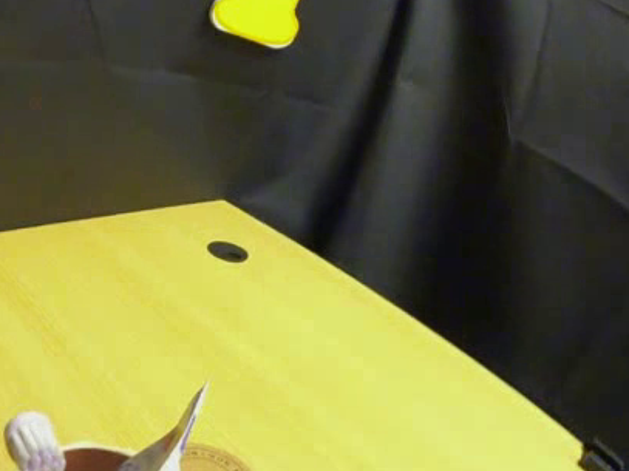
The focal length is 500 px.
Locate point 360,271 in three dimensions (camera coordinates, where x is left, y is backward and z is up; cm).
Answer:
(-9.3, -97.2, -7.4)

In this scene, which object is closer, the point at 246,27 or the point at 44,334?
the point at 44,334

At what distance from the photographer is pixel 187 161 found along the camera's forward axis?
61.8 centimetres

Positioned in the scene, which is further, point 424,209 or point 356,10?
point 424,209

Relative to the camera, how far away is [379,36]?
0.834m

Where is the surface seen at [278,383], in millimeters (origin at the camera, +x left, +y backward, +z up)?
(25, -425, -146)

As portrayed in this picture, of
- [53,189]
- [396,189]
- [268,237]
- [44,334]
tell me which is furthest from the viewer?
[396,189]

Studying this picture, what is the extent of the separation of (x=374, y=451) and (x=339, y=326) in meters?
0.192

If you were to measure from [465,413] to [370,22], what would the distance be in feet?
2.166

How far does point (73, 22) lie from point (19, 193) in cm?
20.6

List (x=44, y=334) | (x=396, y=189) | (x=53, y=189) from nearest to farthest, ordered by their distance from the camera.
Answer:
(x=44, y=334) < (x=53, y=189) < (x=396, y=189)

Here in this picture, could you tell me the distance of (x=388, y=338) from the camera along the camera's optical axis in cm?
57.6

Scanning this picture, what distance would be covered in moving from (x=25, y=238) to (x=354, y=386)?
390mm

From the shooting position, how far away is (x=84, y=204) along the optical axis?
0.523 m

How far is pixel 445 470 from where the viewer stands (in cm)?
40.5

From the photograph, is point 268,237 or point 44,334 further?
point 268,237

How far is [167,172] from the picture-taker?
0.603 metres

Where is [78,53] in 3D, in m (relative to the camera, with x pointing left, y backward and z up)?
(0.191, -0.382, 0.192)

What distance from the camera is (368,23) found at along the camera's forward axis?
0.779 metres

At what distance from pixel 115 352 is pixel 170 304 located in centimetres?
10.3

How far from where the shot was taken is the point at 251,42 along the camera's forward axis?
568 mm

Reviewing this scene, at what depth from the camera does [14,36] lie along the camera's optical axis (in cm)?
32.3

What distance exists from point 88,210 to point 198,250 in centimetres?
14.6
